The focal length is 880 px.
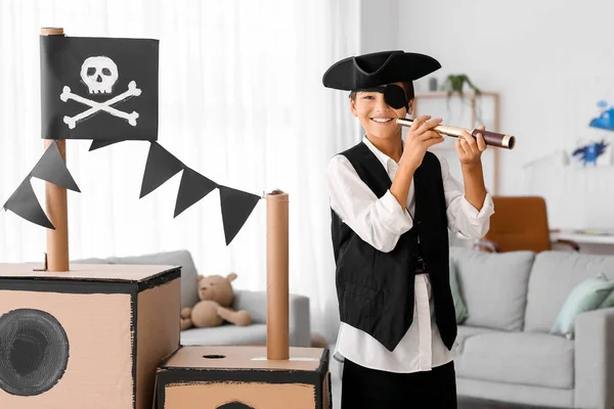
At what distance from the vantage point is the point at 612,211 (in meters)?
6.61

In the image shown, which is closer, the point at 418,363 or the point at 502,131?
the point at 418,363

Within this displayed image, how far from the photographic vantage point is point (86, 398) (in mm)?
1444

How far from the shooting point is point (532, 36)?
6.86 metres

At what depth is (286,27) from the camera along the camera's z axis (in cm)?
589

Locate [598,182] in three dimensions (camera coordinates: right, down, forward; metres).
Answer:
(2.21, -0.17, 6.68)

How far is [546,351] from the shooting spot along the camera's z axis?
13.6 feet

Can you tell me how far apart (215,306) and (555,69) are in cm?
364

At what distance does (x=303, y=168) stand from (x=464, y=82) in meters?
1.79

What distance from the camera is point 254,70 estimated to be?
566 centimetres

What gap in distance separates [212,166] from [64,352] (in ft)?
13.3

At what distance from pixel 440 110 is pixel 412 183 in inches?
213

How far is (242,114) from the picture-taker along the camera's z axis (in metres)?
5.61

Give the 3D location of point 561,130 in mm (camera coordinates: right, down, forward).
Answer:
(1963, -573, 6805)

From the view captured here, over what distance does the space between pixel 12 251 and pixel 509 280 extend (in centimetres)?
260

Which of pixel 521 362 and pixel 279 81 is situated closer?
pixel 521 362

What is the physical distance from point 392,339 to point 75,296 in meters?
0.61

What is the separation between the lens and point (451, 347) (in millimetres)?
1772

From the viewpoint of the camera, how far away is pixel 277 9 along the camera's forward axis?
19.2ft

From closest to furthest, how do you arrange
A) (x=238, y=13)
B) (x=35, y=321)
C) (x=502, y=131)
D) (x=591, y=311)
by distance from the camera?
(x=35, y=321) → (x=591, y=311) → (x=238, y=13) → (x=502, y=131)

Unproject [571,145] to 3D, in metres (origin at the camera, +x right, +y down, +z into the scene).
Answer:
(2.03, -0.45, 6.77)

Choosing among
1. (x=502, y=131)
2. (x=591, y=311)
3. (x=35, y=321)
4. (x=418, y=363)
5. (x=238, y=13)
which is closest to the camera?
(x=35, y=321)
